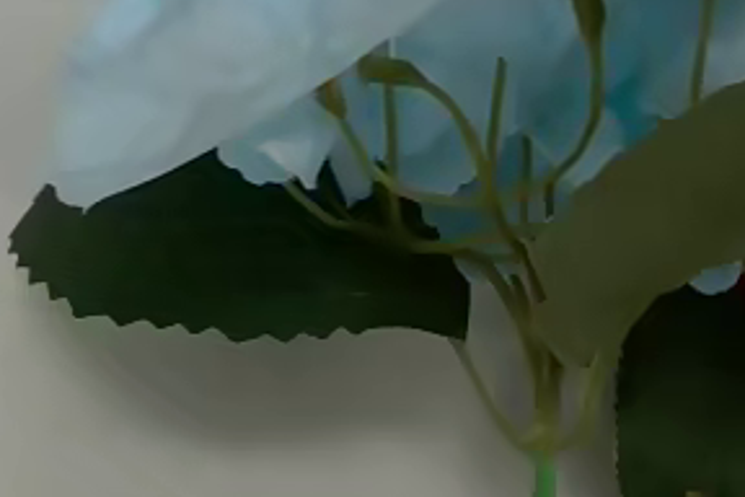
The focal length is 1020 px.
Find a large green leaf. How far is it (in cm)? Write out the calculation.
Pixel: (200, 244)
Edges: (24, 220), (465, 280)
Size in pixels = sqrt((465 - 24)^2 + (280 - 220)^2) = 445 px
True size ≈ 7.8 cm
Depth = focal length * true size / size in pixels = 1020 * 7.8 / 445 = 17.9 cm
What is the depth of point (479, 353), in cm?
22.0
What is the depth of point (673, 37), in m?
0.150
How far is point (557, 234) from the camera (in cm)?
14.5
